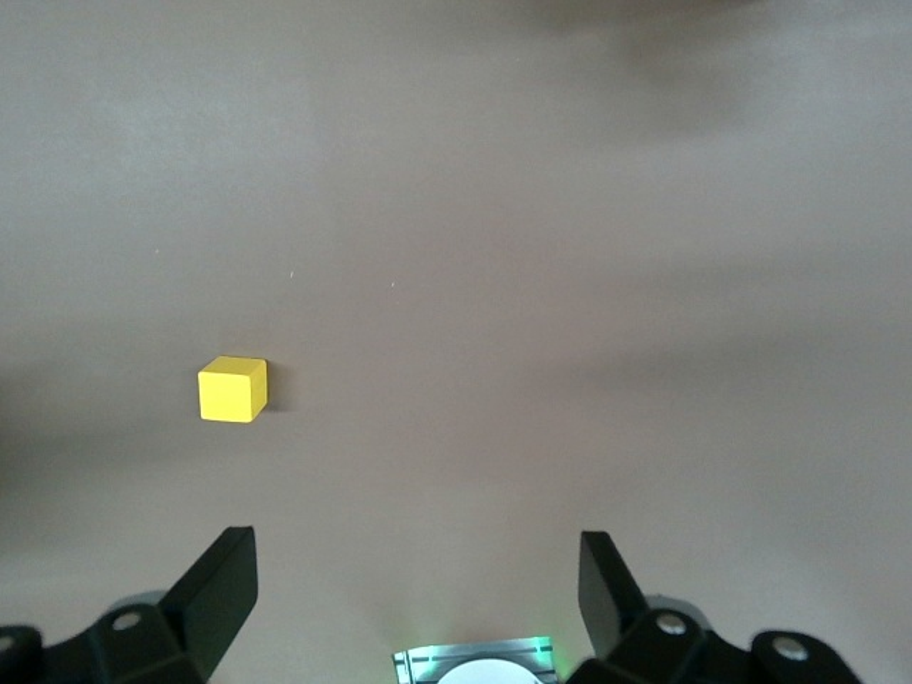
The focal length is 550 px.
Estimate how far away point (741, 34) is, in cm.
47.6
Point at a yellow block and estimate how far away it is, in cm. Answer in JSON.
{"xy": [231, 388], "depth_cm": 51.7}
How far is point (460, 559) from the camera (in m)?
0.63
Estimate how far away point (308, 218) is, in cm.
52.0
